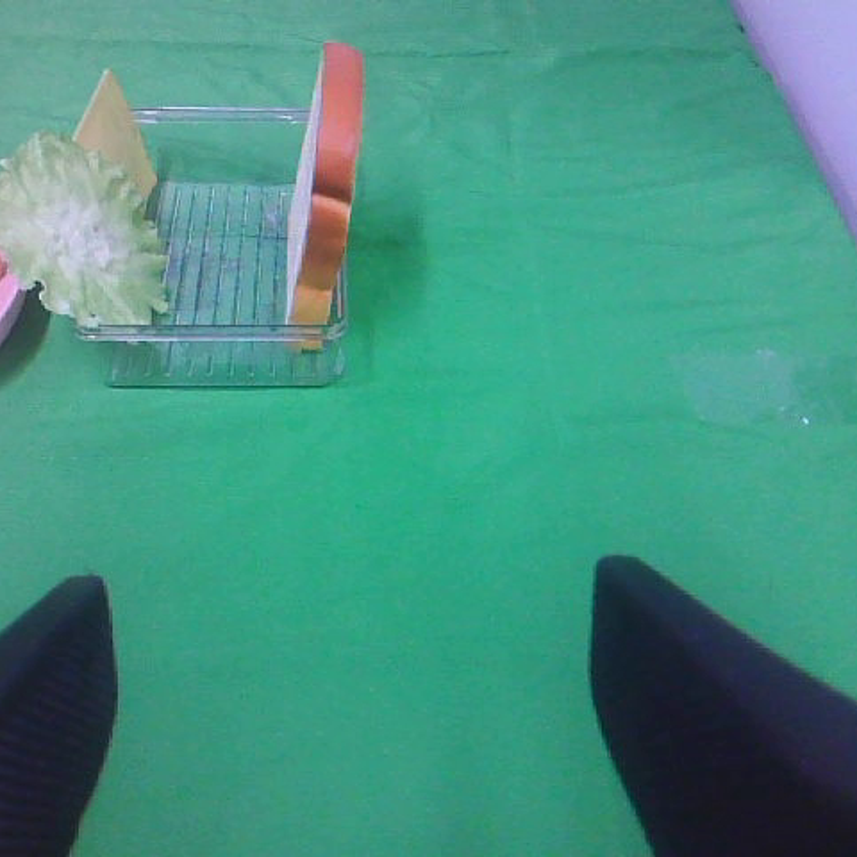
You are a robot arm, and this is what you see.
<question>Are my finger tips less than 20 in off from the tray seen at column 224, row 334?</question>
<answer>Yep</answer>
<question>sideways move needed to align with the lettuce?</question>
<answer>That's 5.2 in to the left.</answer>
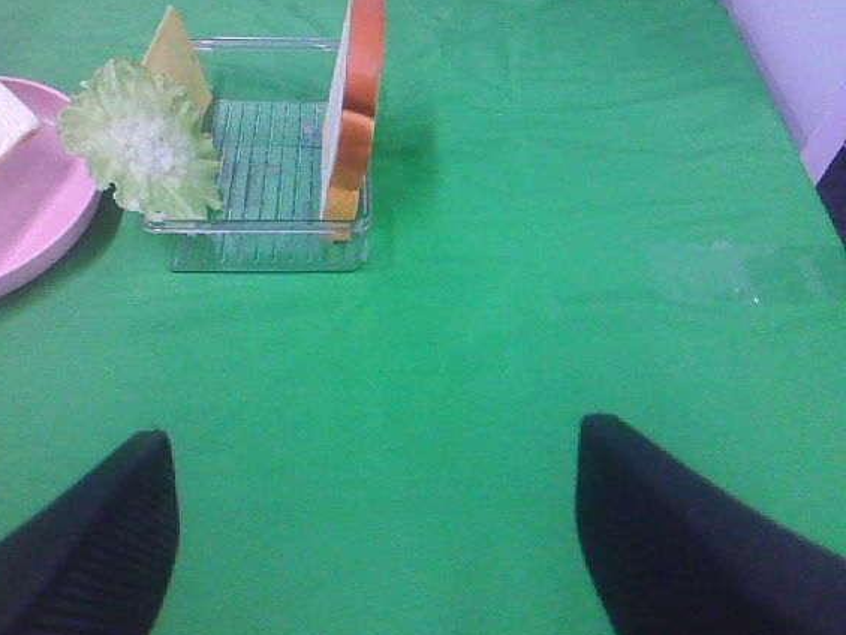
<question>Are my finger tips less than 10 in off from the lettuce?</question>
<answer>Nope</answer>
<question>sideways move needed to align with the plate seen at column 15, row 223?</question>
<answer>That's 8.2 in to the left.</answer>
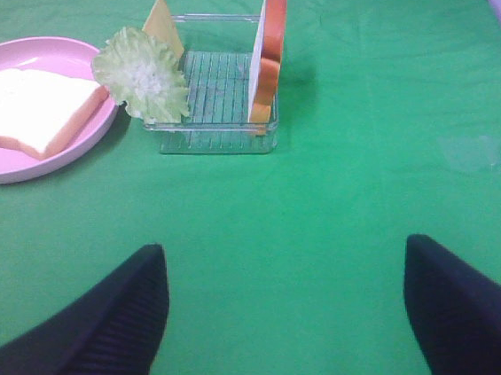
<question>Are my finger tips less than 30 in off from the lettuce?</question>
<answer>Yep</answer>
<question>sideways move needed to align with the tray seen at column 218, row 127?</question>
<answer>That's 2.1 in to the left.</answer>
